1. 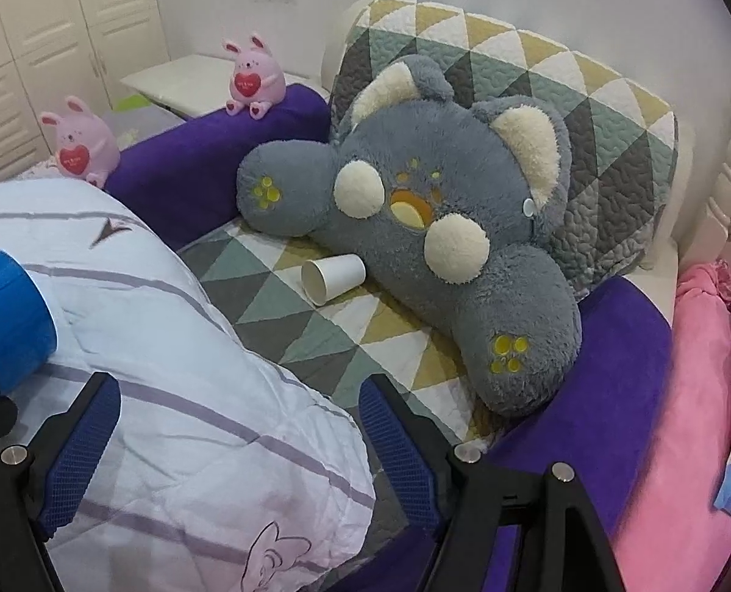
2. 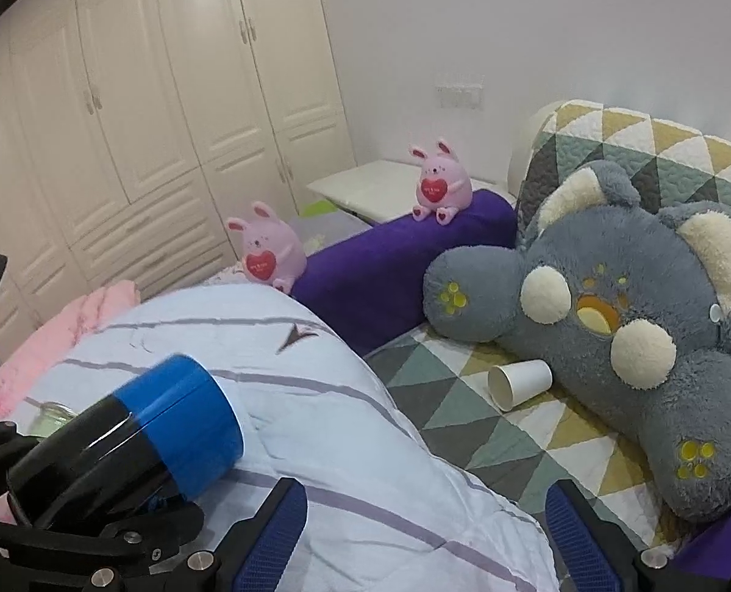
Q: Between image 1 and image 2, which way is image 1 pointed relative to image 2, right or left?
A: Right.
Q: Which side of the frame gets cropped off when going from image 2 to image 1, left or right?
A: Left.
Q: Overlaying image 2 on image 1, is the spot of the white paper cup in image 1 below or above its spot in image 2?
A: Above.
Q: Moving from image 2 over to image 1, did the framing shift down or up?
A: Down.
